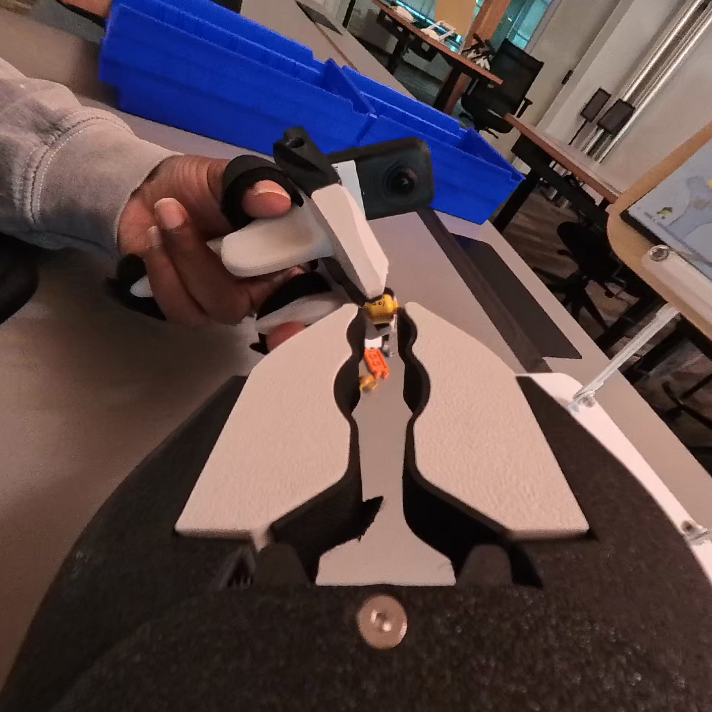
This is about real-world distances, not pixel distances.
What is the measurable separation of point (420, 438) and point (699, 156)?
0.36 metres

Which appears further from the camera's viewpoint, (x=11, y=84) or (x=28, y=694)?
(x=11, y=84)

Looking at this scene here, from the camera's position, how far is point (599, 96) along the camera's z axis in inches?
164.78

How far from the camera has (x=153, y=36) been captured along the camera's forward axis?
0.40 m

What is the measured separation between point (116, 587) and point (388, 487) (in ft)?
0.71

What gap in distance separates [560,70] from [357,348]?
6.02m

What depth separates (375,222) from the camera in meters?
0.53

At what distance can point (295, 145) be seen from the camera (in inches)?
7.26

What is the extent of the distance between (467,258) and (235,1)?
62.3cm

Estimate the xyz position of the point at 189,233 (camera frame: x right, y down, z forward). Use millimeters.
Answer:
(-77, -59, 195)

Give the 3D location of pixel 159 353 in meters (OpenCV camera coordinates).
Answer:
(-0.121, -0.003, 0.264)

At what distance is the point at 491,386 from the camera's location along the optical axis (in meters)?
0.09

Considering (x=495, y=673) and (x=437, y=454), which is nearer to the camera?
(x=495, y=673)

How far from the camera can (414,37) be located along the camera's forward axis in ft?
9.89

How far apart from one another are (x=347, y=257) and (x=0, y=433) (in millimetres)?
185

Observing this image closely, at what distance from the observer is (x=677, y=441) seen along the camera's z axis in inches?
18.13

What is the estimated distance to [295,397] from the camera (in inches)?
3.58

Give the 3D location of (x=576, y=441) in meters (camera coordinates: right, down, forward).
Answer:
(0.043, 0.016, 0.077)

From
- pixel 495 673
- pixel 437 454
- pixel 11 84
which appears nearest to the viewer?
pixel 495 673

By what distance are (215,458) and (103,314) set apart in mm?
235

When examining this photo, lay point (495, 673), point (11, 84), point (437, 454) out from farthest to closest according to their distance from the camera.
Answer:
point (11, 84)
point (437, 454)
point (495, 673)

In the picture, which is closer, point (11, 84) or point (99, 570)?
point (99, 570)

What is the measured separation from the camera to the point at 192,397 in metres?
0.25
